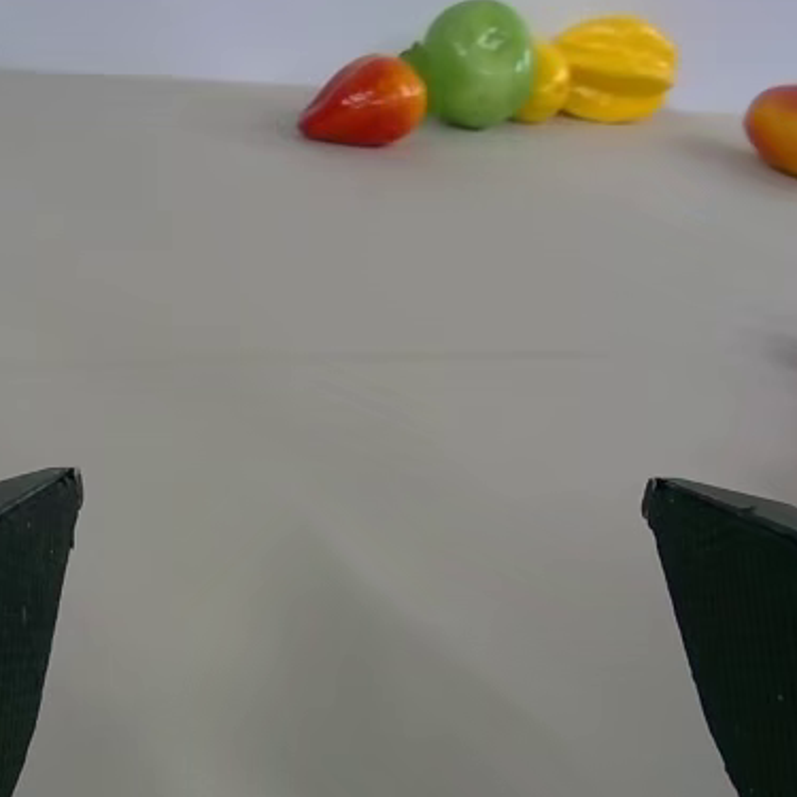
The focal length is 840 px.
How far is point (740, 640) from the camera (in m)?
0.08
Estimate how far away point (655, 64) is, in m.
0.60
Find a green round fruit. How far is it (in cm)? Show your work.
Pixel: (479, 64)
Endpoints: (452, 8), (501, 123)
Size in the image = √((501 - 452)² + (123 - 8)²) = 125 px
True size ≈ 8.1 cm
Distance from the camera = focal length · true size / size in the image = 840 · 8.1 / 125 = 54.4 cm
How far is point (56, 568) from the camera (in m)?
0.10
